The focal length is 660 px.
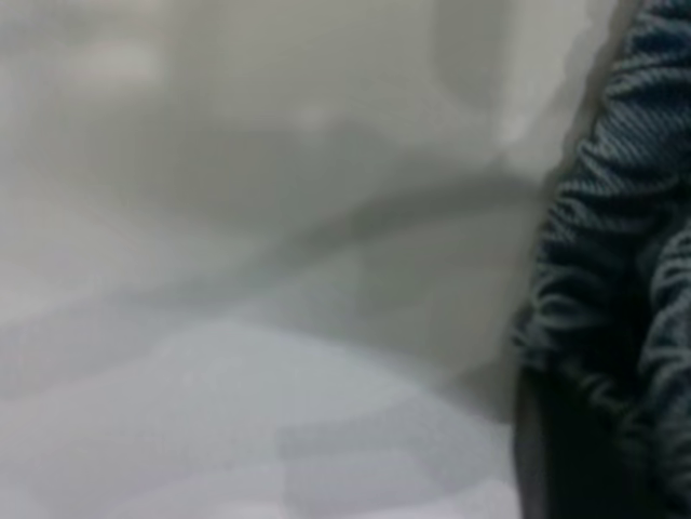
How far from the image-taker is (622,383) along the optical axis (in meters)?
0.111

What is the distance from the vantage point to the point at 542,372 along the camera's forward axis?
0.382 feet

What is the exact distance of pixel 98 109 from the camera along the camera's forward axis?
0.100m

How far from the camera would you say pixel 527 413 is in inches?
4.40
